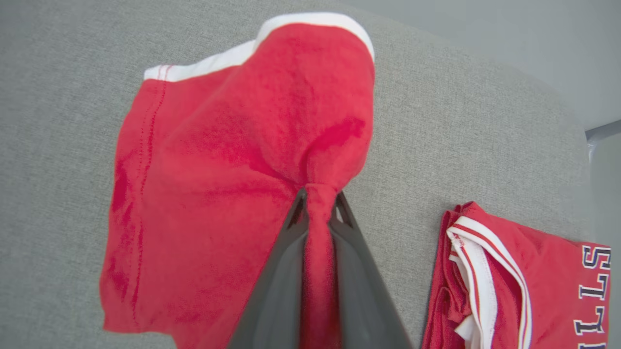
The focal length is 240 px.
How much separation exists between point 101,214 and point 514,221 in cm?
36.2

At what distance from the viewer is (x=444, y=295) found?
0.196 metres

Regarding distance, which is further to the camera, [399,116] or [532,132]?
[532,132]

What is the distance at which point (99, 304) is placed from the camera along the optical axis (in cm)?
16.3

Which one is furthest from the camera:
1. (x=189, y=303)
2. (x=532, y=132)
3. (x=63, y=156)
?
(x=532, y=132)

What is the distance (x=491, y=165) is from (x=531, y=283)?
11.3cm

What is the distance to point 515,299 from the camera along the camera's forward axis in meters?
0.183

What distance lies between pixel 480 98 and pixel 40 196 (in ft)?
1.364

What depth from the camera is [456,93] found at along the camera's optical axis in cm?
26.0

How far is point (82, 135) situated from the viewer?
0.181m

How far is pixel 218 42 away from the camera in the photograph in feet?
0.720

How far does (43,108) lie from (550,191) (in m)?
0.487

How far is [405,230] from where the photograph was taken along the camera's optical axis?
8.22 inches

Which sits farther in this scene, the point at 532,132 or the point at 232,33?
the point at 532,132

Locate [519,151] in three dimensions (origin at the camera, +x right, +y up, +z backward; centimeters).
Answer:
(23.0, 2.3, -25.7)

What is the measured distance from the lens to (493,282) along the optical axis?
18.4cm

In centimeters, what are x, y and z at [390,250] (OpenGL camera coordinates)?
(6.8, -6.7, -20.3)
